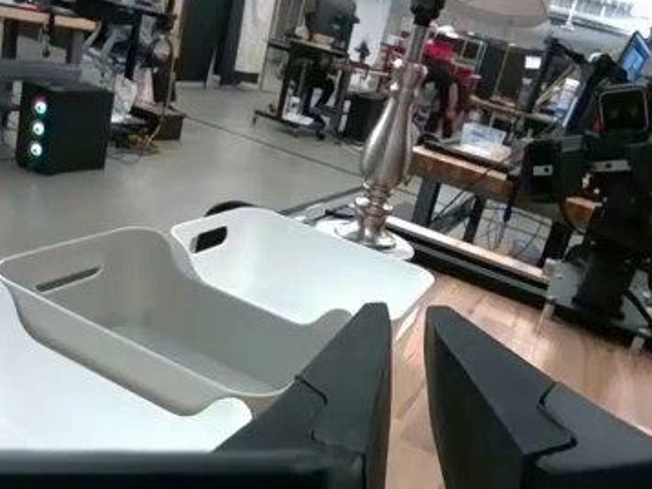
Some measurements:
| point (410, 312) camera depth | 45 centimetres |
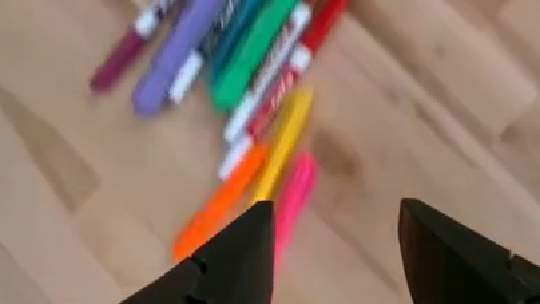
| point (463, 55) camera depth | 24 centimetres |
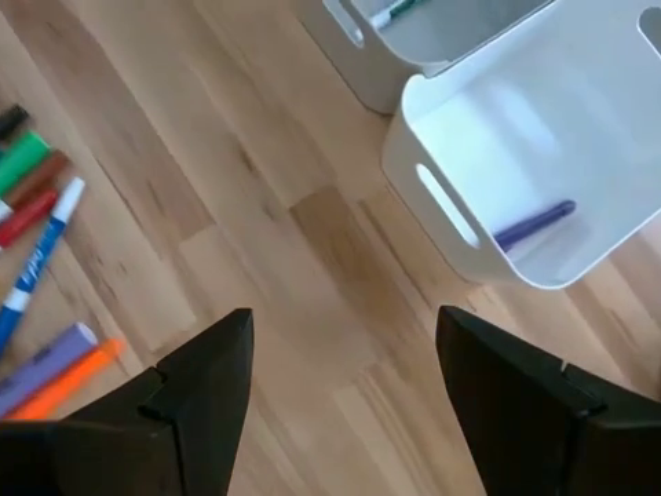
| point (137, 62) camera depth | 30 centimetres |
